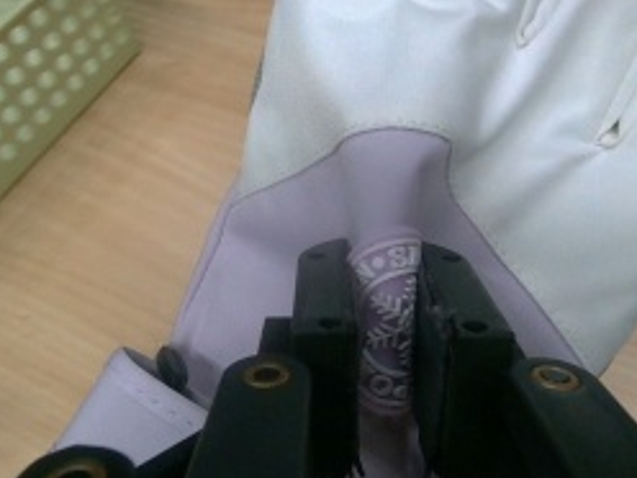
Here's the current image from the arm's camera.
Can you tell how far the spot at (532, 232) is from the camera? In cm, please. 12
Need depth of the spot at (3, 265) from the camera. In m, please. 0.30
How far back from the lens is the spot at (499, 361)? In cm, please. 7
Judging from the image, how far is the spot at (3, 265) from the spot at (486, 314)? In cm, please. 30
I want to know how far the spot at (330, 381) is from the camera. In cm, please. 7
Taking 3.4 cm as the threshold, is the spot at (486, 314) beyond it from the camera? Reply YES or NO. YES
